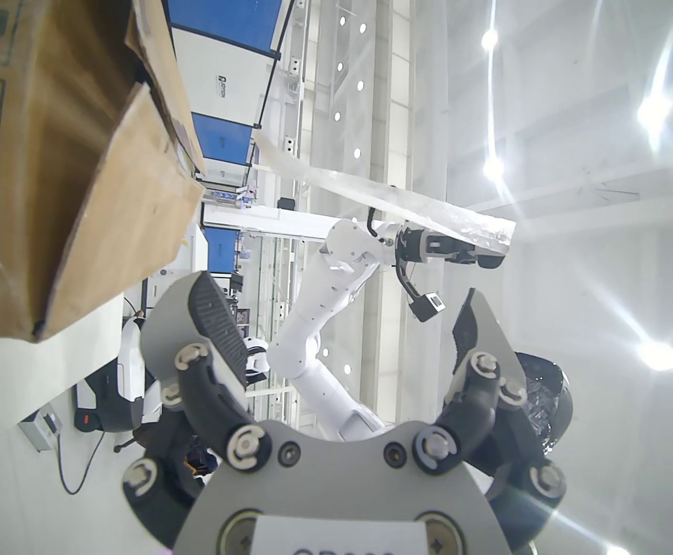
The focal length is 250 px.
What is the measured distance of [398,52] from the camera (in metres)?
5.096

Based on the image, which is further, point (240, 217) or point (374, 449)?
point (240, 217)

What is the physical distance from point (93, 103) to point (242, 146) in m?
4.770

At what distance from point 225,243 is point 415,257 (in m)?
6.303

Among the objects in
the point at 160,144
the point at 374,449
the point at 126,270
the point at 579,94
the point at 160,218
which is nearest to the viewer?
the point at 374,449

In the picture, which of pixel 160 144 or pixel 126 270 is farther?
pixel 126 270

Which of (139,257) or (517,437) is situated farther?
(139,257)

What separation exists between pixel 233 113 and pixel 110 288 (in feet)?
13.697

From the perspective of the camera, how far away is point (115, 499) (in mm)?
1848

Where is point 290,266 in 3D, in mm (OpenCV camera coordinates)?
(-1494, -338, 7178)

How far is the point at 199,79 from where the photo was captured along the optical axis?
109.36 inches

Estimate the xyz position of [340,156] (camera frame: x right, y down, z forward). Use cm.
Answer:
(-7.1, -321.8, 661.6)

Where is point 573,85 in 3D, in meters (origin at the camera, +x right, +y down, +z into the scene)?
(3.046, -2.559, 2.968)

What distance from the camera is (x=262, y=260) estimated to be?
6.923 metres

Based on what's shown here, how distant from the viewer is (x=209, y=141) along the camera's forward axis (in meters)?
3.953

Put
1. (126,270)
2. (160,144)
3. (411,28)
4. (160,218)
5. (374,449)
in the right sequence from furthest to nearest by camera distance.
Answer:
(411,28) → (160,218) → (126,270) → (160,144) → (374,449)

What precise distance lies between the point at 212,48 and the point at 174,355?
3.523 m

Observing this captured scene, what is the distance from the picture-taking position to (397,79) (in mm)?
5183

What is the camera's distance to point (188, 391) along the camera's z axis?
0.233 ft

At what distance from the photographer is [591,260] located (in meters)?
3.134

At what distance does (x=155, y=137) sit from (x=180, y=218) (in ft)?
0.605

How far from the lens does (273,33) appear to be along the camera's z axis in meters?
2.226

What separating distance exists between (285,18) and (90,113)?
117.85 inches
